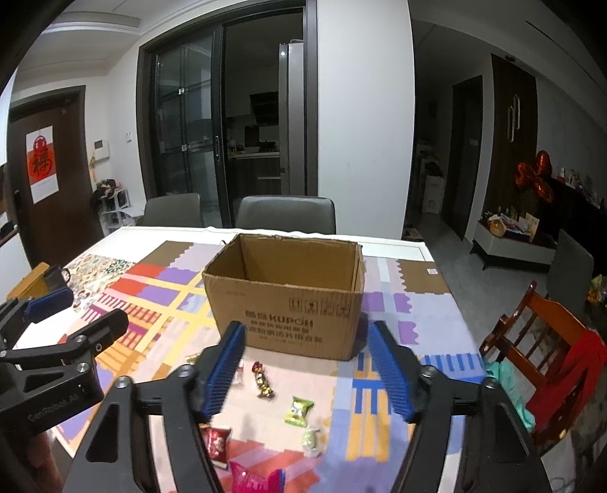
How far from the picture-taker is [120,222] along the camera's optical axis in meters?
1.667

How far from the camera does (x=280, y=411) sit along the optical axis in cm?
28.4

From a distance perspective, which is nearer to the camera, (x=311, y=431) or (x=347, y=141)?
(x=311, y=431)

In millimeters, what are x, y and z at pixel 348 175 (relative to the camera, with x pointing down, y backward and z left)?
(-536, -1386, -258)

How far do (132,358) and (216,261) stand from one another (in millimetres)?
271

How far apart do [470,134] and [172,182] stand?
333.6cm

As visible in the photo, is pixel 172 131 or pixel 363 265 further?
pixel 172 131

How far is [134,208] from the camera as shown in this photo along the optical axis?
1770 millimetres

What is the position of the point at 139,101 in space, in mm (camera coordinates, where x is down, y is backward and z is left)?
(-1370, -1249, 1432)

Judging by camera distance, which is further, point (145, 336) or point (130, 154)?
point (130, 154)

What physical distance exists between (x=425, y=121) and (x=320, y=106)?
3017 mm

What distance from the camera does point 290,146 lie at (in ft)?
5.033

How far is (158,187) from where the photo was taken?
1.778 m

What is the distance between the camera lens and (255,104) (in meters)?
2.978

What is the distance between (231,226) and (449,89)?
3560mm

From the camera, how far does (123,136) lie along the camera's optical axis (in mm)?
1423

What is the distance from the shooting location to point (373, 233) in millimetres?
1553
